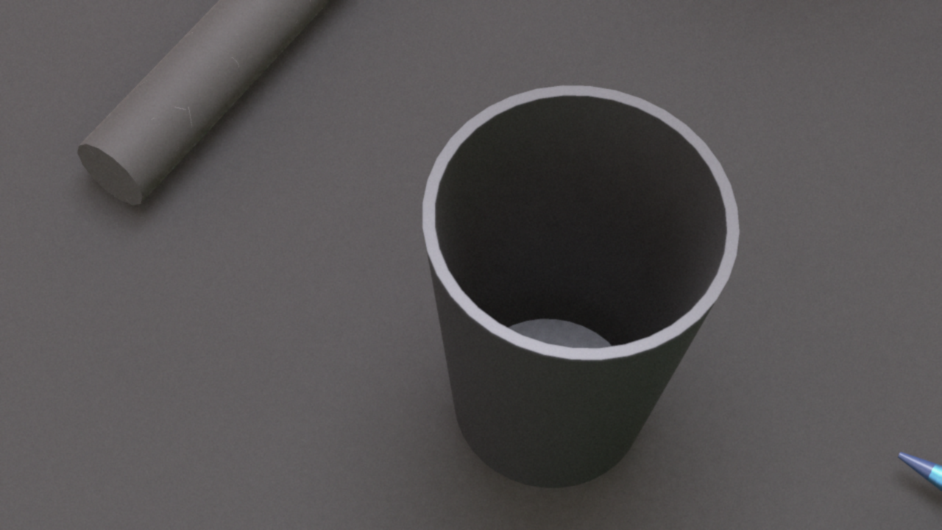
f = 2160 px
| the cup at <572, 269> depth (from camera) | 61.5 cm |
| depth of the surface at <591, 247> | 60.5 cm |
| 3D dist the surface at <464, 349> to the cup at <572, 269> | 7.7 cm |
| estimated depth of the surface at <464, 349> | 54.8 cm |
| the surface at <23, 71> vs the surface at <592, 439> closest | the surface at <592, 439> |
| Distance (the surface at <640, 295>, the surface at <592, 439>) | 5.0 cm |
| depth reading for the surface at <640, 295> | 60.5 cm |
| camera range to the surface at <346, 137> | 66.9 cm |
